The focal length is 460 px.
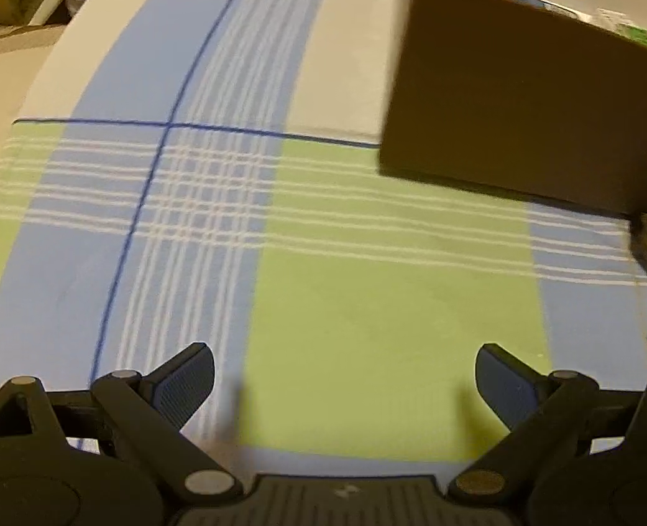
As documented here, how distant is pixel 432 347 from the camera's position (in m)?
0.212

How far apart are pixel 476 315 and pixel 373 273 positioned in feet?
0.182

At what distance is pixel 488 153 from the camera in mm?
226

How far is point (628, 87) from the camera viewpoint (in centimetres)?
16.3

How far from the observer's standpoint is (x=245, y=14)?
315 millimetres

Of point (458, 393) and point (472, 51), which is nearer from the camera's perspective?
point (472, 51)

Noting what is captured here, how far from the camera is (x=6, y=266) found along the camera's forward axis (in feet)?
0.713

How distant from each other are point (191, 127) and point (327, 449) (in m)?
0.195

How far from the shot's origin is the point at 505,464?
66 mm

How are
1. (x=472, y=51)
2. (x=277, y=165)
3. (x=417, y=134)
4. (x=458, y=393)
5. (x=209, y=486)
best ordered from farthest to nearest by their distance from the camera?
(x=277, y=165)
(x=417, y=134)
(x=458, y=393)
(x=472, y=51)
(x=209, y=486)

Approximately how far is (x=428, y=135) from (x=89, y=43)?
267mm

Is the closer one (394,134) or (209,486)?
(209,486)

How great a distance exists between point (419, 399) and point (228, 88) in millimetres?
217

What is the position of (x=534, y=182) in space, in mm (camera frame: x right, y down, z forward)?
(118, -44, 238)

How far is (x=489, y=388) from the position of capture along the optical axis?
127mm

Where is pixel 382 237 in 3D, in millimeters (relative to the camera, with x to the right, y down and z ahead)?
(30, -13, 238)

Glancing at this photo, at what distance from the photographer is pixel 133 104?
0.270m

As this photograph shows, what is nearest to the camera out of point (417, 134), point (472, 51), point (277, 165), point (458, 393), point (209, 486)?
point (209, 486)

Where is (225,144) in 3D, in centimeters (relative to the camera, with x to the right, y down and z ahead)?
(-5.8, -6.8, 26.0)

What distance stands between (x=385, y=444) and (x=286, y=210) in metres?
0.127

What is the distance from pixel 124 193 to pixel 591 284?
267 millimetres

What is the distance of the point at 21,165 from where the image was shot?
0.811ft
